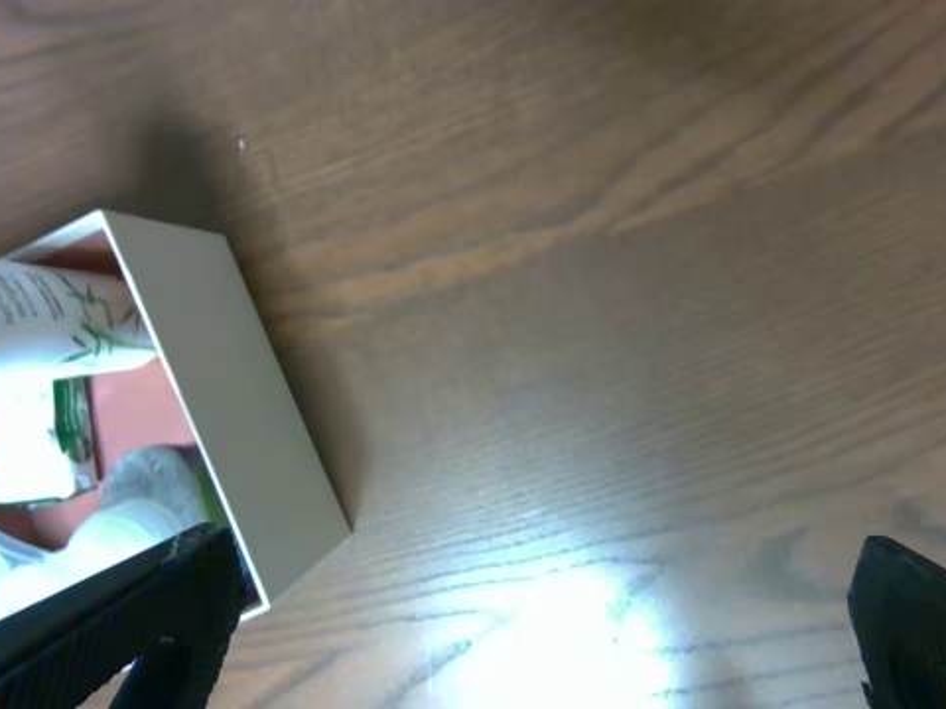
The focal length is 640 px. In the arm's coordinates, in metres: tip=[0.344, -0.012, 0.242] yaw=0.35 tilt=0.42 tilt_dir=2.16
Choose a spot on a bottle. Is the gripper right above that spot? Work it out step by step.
Bottle: at (14, 322)
Where the gripper would land: (588, 407)
Gap right in the picture: about -0.226 m
Gap up in the picture: about 0.042 m
Picture right, in the arm's axes = (cos(yaw), sin(yaw)) = (cos(0.35), sin(0.35)) = (0.939, 0.343)
Picture up, in the arm's axes = (-sin(yaw), cos(yaw)) = (-0.343, 0.939)
Move = gap right * picture right + gap up * picture up = -0.226 * (0.939, 0.343) + 0.042 * (-0.343, 0.939) = (-0.227, -0.038) m
New position = tip + move = (0.344, -0.012) + (-0.227, -0.038) = (0.117, -0.050) m
Distance to move = sqrt((-0.227)^2 + (-0.038)^2) = 0.230 m
Lined up (within 0.02 m)? 0.230 >= 0.02, so no
